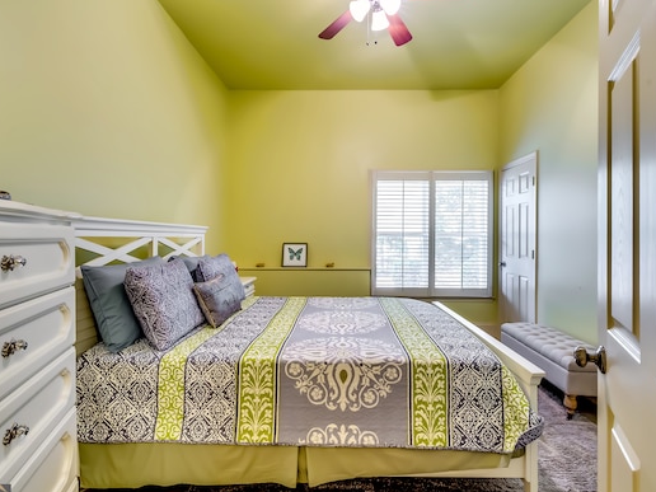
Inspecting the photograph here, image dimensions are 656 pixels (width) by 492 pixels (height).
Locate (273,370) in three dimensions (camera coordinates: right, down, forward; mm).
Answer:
(-233, 540, 1468)

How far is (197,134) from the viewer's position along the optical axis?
3.22 m

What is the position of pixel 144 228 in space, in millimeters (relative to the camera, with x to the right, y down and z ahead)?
(-1192, -117, 2206)

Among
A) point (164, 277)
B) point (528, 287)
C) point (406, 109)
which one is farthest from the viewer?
point (406, 109)

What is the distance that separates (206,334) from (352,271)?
2390 mm

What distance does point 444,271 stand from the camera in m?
4.03

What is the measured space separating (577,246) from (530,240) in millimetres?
622

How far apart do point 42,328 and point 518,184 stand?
152 inches

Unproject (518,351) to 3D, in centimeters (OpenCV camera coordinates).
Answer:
(156, 86, 271)

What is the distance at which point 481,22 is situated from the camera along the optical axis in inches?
104

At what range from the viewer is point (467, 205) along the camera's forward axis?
398 cm

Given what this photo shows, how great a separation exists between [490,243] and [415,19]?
2.56 metres

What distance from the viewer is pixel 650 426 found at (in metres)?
0.57

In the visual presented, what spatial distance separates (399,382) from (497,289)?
303 centimetres

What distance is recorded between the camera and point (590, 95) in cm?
241

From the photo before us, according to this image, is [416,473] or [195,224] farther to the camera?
[195,224]

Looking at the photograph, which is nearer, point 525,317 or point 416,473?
point 416,473

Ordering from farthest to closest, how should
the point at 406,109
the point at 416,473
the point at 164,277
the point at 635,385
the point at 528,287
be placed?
the point at 406,109 → the point at 528,287 → the point at 164,277 → the point at 416,473 → the point at 635,385

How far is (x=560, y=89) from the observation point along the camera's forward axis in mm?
2776

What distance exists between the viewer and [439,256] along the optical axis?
13.2 feet

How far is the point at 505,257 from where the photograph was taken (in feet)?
12.3

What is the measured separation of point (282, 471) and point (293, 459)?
0.23 feet
